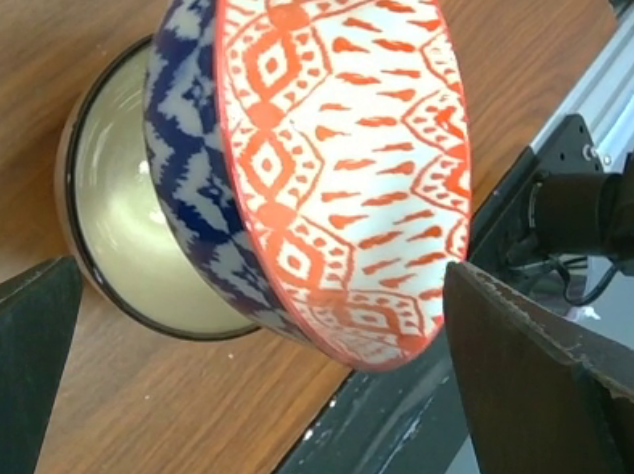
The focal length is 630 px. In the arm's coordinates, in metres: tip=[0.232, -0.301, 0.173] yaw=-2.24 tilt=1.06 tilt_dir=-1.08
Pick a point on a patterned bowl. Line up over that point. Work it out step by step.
Patterned bowl: pixel (306, 135)
Going straight down, the gripper lands at: (105, 256)
Offset right in the image: about 0.040 m
Offset up in the image: about 0.040 m
Image right, in the arm's axes = (cos(yaw), sin(yaw)) = (cos(-2.24), sin(-2.24)) = (-0.620, -0.784)
Image up, in the arm's axes = (-sin(yaw), cos(yaw)) = (0.784, -0.620)
Move = offset right * image right + offset up * image up = 0.040 * (-0.620, -0.784) + 0.040 * (0.784, -0.620) = (0.007, -0.056) m
New position = tip + move = (0.232, -0.301) + (0.007, -0.056) = (0.239, -0.357) m
Length of the move = sqrt(0.007^2 + (-0.056)^2) = 0.056 m
Lined up already (within 0.02 m)? 0.056 >= 0.02, so no
